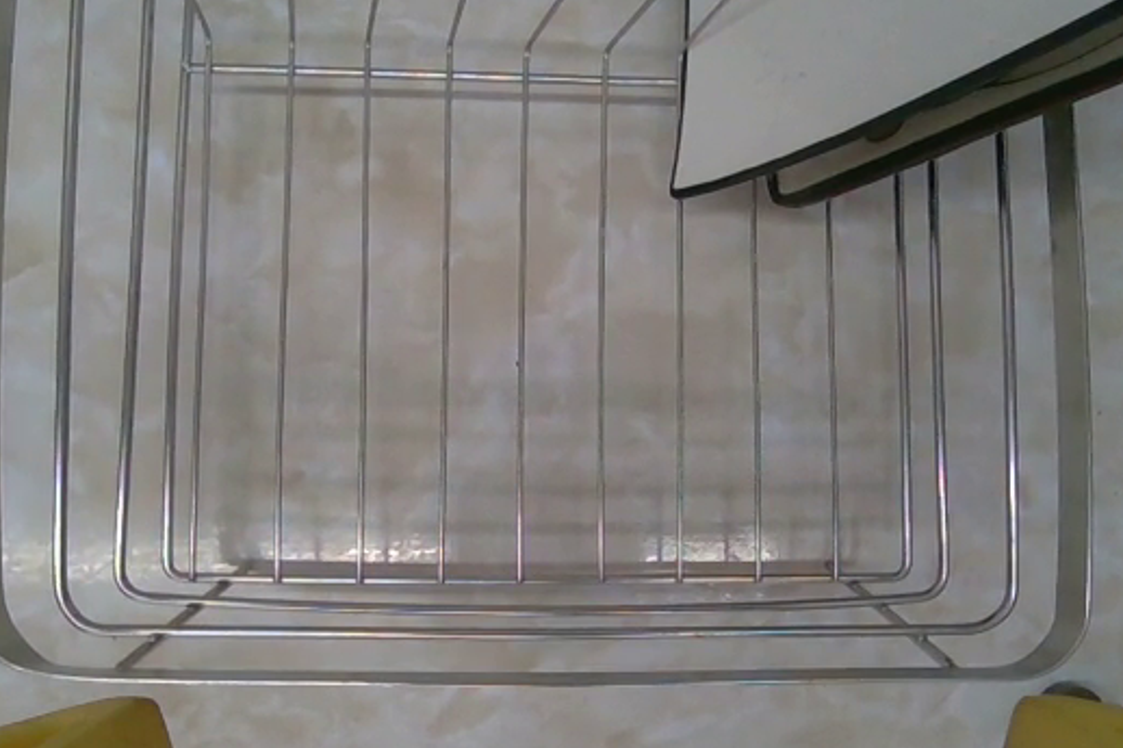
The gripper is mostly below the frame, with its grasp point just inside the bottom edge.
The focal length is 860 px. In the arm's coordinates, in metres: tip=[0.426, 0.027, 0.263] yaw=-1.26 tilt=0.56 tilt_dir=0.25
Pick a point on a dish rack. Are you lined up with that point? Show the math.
Dish rack: at (432, 404)
Where the gripper would land: (561, 573)
Offset right in the picture ~ -0.053 m
Offset up in the picture ~ 0.068 m
Picture right, in the arm's axes = (cos(yaw), sin(yaw)) = (cos(-1.26), sin(-1.26)) = (0.306, -0.952)
Picture up, in the arm's axes = (-sin(yaw), cos(yaw)) = (0.952, 0.306)
Move = offset right * picture right + offset up * picture up = -0.053 * (0.306, -0.952) + 0.068 * (0.952, 0.306) = (0.049, 0.071) m
Goal = tip + move = (0.426, 0.027) + (0.049, 0.071) = (0.475, 0.098) m
Distance to move = sqrt(0.049**2 + 0.071**2) = 0.086 m
Lined up (within 0.02 m)? 0.086 >= 0.02, so no
